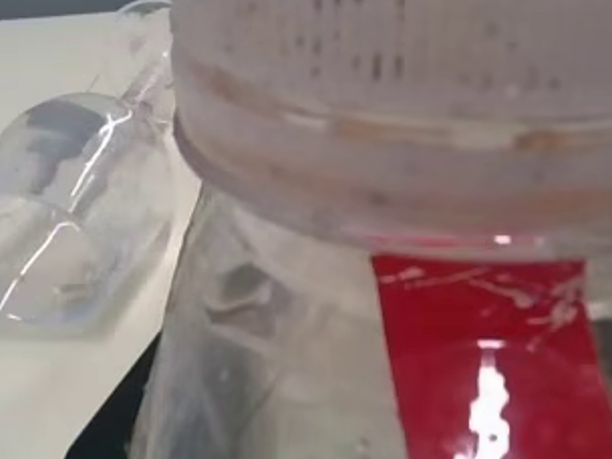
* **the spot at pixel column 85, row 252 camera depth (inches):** 12.3
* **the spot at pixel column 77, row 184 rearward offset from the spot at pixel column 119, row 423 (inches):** 8.7
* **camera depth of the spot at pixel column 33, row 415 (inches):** 11.5
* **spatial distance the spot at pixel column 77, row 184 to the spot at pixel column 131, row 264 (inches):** 2.1
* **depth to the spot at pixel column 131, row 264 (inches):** 13.4
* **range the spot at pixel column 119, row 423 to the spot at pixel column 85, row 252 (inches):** 9.7
